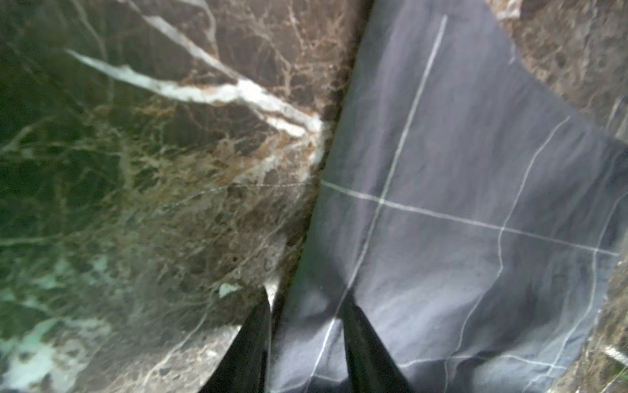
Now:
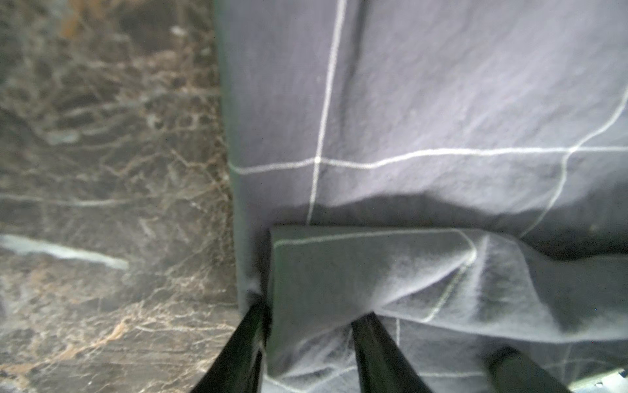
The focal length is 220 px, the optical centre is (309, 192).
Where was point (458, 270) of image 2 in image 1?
out of view
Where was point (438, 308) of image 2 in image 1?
out of view
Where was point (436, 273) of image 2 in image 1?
out of view
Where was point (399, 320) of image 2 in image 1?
out of view
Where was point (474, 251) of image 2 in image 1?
out of view
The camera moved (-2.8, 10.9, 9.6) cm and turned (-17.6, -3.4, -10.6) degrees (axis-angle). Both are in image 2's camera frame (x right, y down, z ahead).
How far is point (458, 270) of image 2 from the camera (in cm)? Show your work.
Same point in image 1: out of view, so can't triangulate
Estimated depth ≈ 8.2 cm
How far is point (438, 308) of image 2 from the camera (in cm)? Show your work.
Same point in image 1: out of view, so can't triangulate
Estimated depth ≈ 8.8 cm
